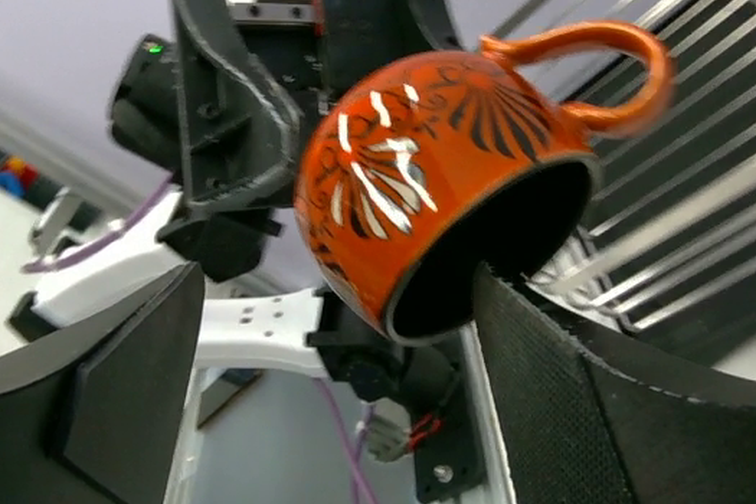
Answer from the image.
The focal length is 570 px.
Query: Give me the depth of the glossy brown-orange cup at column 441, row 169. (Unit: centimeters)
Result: approx. 12.6 cm
